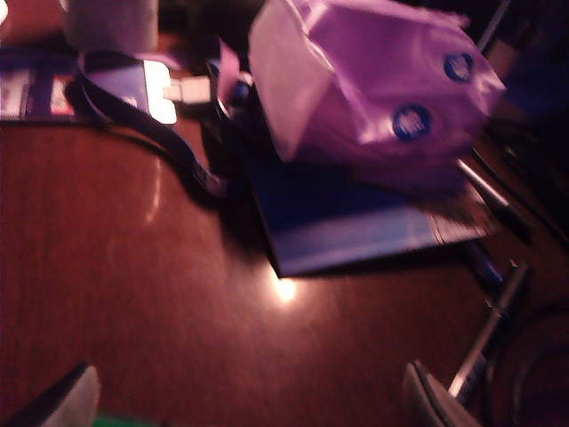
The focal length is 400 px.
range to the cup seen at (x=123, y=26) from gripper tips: 27.1 cm.
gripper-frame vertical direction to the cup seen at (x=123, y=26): Up.
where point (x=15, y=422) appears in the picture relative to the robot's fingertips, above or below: Below.
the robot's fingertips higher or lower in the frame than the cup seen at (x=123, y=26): Lower.
